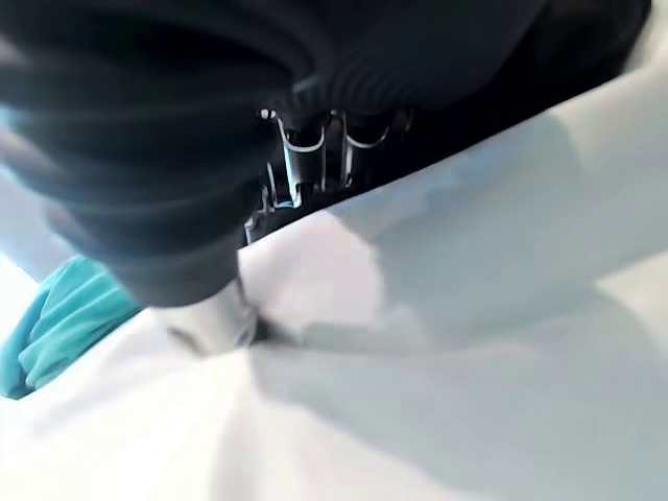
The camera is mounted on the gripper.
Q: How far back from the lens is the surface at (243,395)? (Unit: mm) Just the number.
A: 116
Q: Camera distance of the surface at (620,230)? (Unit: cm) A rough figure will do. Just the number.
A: 11
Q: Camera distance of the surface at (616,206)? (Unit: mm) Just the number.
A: 110
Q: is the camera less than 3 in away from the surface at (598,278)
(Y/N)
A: N
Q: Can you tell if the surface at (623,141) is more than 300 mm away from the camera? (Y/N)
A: N
